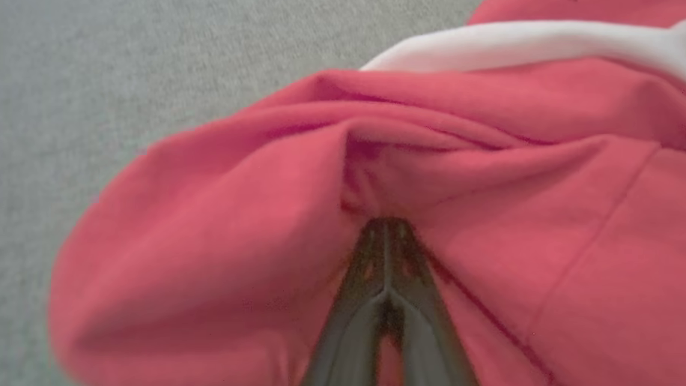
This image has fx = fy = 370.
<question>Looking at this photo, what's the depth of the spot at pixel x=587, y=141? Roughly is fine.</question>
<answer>8 cm</answer>
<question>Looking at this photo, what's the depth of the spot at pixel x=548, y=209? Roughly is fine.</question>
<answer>8 cm</answer>
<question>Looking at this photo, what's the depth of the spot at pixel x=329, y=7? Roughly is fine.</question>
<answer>15 cm</answer>
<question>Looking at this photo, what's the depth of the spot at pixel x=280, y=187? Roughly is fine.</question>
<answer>8 cm</answer>
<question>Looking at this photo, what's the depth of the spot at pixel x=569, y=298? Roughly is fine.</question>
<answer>7 cm</answer>
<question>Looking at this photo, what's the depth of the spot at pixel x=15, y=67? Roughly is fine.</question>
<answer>15 cm</answer>
